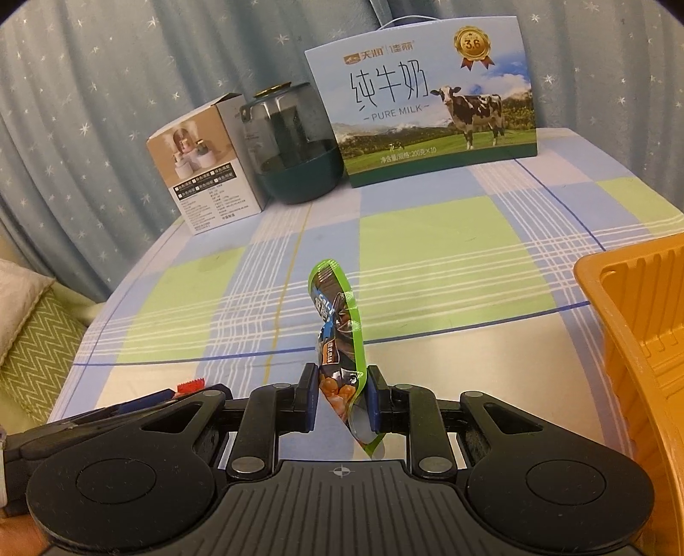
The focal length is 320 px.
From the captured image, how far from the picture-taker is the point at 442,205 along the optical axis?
326 mm

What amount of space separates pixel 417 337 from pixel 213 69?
63.1 centimetres

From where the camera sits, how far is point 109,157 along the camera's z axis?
61.3cm

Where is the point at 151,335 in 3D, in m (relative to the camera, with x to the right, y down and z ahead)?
(-0.220, 0.045, 0.321)

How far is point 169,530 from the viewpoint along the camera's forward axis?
3.5 centimetres

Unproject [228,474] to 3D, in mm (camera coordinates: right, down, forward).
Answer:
(-22, 35, 53)

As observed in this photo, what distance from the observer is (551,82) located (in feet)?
1.334

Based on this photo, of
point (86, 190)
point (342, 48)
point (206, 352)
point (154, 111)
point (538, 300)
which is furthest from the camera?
point (86, 190)

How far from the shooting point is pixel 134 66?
17.98 inches

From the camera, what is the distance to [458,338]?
0.673 ft

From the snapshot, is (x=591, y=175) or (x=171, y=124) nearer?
(x=591, y=175)

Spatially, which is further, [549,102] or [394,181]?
[549,102]

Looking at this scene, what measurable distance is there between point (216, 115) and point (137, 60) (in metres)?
0.395

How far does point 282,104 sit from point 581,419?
0.440 metres

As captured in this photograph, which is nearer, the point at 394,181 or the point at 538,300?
the point at 538,300

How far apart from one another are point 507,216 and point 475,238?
0.050 metres

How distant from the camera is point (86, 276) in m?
0.949

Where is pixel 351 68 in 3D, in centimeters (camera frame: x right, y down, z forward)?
(1.2, -27.5, 31.6)

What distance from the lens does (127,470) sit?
4.6cm

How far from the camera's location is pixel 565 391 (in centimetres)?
15.0

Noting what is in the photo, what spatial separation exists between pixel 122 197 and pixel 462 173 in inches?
32.43

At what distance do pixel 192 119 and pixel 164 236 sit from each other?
26.5cm

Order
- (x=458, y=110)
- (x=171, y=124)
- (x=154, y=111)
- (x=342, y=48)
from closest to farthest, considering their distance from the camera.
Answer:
(x=342, y=48) < (x=458, y=110) < (x=171, y=124) < (x=154, y=111)
